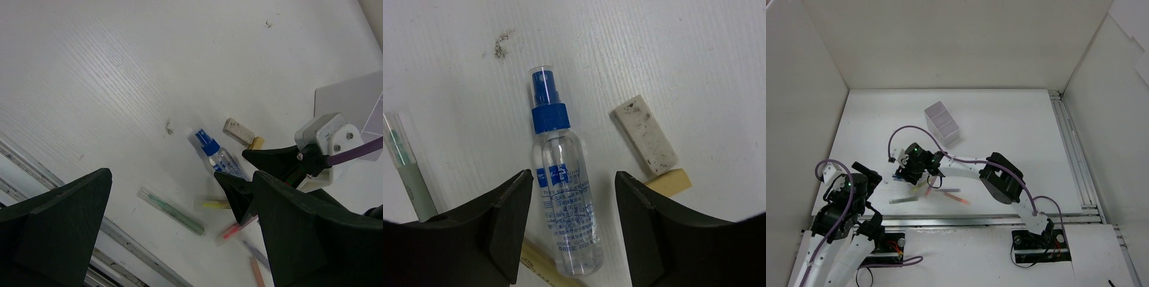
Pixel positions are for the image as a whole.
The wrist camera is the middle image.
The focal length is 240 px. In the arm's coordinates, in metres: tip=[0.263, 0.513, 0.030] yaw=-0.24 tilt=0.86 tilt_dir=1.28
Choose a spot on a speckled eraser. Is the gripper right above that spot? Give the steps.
Speckled eraser: at (643, 134)
Where the gripper would land: (572, 175)
Error right in the image ≈ 0.047 m
Error up in the image ≈ 0.026 m
Image right, in the arm's axes = (cos(yaw), sin(yaw)) = (cos(-0.24), sin(-0.24)) = (0.971, -0.238)
Image up, in the arm's axes = (-sin(yaw), cos(yaw)) = (0.238, 0.971)
Move = error right × image right + error up × image up = 0.047 × (0.971, -0.238) + 0.026 × (0.238, 0.971) = (0.052, 0.014) m
Goal = tip + move = (0.263, 0.513) + (0.052, 0.014) = (0.315, 0.527) m
Distance to move = √(0.052² + 0.014²) = 0.054 m
Lined up (within 0.02 m)? 0.054 ≥ 0.02, so no
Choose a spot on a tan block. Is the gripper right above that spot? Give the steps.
Tan block: at (669, 181)
Where the gripper would land: (572, 175)
Error right in the image ≈ 0.062 m
Error up in the image ≈ -0.004 m
Image right, in the arm's axes = (cos(yaw), sin(yaw)) = (cos(-0.24), sin(-0.24)) = (0.971, -0.238)
Image up, in the arm's axes = (-sin(yaw), cos(yaw)) = (0.238, 0.971)
Move = error right × image right + error up × image up = 0.062 × (0.971, -0.238) + (-0.004) × (0.238, 0.971) = (0.059, -0.019) m
Goal = tip + move = (0.263, 0.513) + (0.059, -0.019) = (0.322, 0.494) m
Distance to move = √(0.059² + (-0.019)²) = 0.062 m
Lined up (within 0.02 m)? 0.062 ≥ 0.02, so no
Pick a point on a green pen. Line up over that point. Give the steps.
Green pen: at (410, 174)
Where the gripper would land: (572, 175)
Error right in the image ≈ -0.112 m
Error up in the image ≈ -0.001 m
Image right, in the arm's axes = (cos(yaw), sin(yaw)) = (cos(-0.24), sin(-0.24)) = (0.971, -0.238)
Image up, in the arm's axes = (-sin(yaw), cos(yaw)) = (0.238, 0.971)
Move = error right × image right + error up × image up = -0.112 × (0.971, -0.238) + (-0.001) × (0.238, 0.971) = (-0.109, 0.026) m
Goal = tip + move = (0.263, 0.513) + (-0.109, 0.026) = (0.154, 0.539) m
Distance to move = √((-0.109)² + 0.026²) = 0.112 m
Lined up before moving (within 0.02 m)? 0.112 ≥ 0.02, so no
